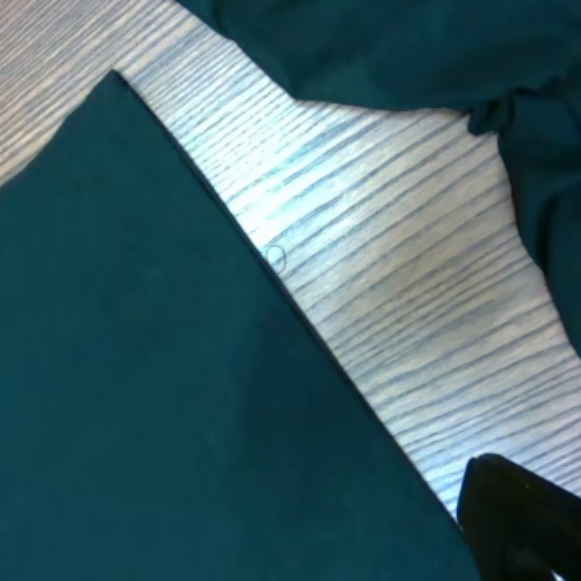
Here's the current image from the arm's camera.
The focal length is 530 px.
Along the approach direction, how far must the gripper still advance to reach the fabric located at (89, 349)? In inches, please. Still 7.6 in.
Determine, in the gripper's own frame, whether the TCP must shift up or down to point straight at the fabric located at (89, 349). Move down.
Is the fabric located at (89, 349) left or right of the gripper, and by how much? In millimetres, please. Maybe 76 mm to the left.
